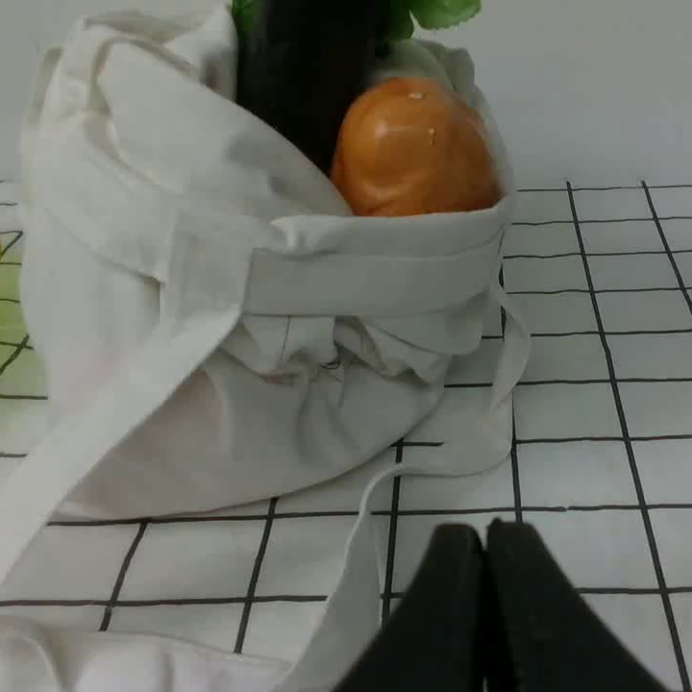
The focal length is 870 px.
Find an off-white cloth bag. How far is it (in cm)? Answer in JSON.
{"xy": [255, 320], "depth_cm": 27.7}
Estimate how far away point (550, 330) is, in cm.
44.1
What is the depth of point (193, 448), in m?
0.303
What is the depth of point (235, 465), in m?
0.308
